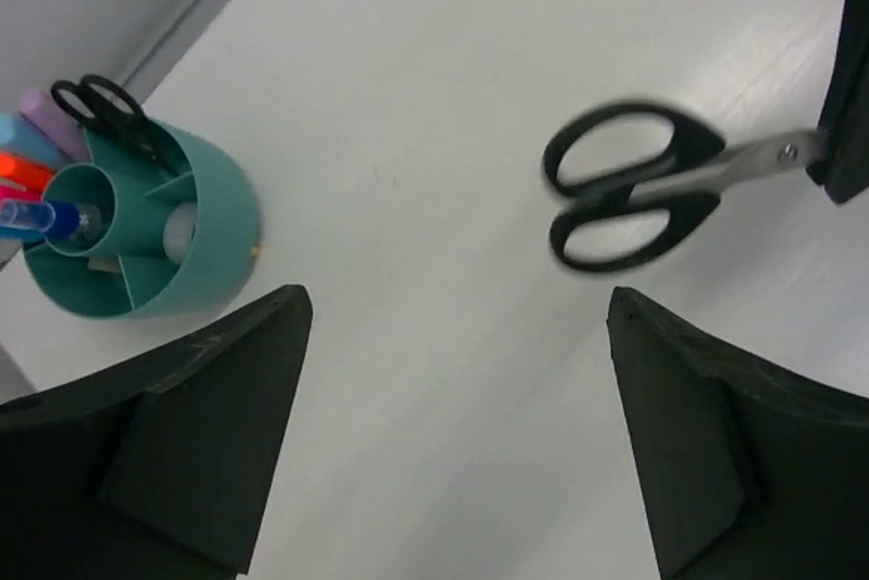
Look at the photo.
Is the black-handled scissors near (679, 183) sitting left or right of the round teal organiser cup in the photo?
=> right
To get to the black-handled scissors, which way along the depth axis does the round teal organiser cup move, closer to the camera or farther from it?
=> closer
